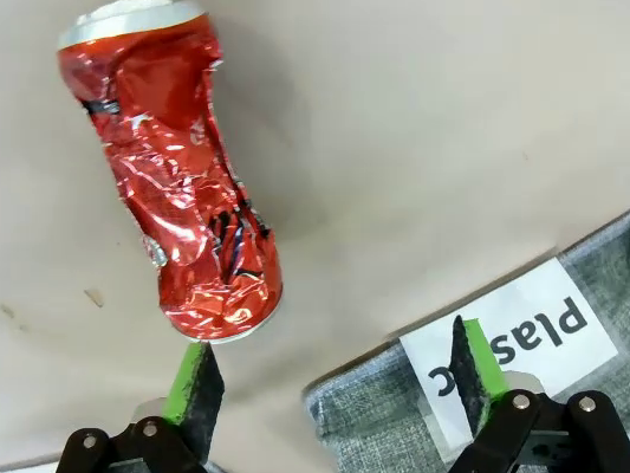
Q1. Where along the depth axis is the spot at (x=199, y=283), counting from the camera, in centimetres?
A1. 15.4

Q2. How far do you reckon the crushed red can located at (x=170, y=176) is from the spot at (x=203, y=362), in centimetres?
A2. 6.2

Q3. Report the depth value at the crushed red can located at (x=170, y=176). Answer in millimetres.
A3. 137

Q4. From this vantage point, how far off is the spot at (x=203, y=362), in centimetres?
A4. 13.2

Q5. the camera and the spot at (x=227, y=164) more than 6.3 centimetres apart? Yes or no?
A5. Yes

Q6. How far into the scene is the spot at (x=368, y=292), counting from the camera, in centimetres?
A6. 22.8

